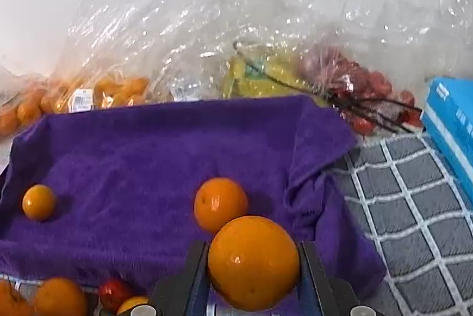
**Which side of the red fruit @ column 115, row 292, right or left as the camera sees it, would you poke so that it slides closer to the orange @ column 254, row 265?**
left

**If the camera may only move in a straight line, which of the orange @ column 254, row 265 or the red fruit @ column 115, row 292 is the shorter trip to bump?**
the orange

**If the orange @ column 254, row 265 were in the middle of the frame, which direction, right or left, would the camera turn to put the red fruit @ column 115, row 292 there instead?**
left

